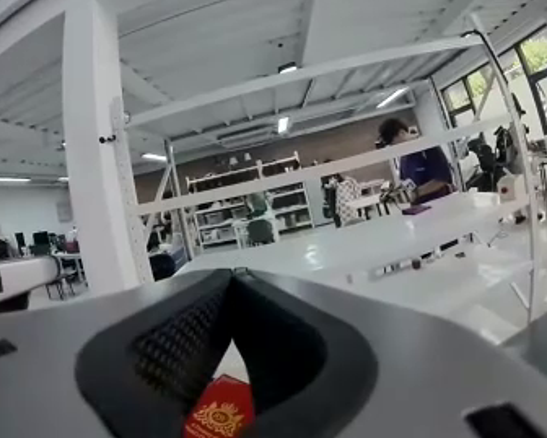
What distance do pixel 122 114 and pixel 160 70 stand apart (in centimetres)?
169.5

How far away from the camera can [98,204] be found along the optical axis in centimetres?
91.3

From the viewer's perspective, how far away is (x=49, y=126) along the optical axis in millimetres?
2493

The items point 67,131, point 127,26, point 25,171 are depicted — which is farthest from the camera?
point 25,171

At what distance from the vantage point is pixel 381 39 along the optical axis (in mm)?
2622

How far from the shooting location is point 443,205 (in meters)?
1.416

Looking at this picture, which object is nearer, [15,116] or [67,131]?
[67,131]

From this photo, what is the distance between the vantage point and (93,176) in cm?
89.2

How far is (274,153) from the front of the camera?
444.7cm

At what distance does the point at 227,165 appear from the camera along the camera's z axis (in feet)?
13.768

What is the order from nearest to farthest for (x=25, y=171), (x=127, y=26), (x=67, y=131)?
(x=67, y=131) → (x=127, y=26) → (x=25, y=171)

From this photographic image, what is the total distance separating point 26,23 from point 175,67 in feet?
5.157

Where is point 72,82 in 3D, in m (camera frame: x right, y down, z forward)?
(-0.969, -0.612, 0.816)

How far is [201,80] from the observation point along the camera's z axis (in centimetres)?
262.4

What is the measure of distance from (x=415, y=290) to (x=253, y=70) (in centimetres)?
286.2

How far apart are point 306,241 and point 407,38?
3284 millimetres

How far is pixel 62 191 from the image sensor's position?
168.93 inches

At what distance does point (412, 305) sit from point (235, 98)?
1.366 m

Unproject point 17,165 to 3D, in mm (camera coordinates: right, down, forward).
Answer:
(-4640, -665, 3012)

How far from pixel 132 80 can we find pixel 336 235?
246.9 cm

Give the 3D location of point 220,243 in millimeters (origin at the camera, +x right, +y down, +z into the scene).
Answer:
(-964, 472, 4593)

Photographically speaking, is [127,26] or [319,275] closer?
[319,275]

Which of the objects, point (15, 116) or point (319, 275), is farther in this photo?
point (15, 116)
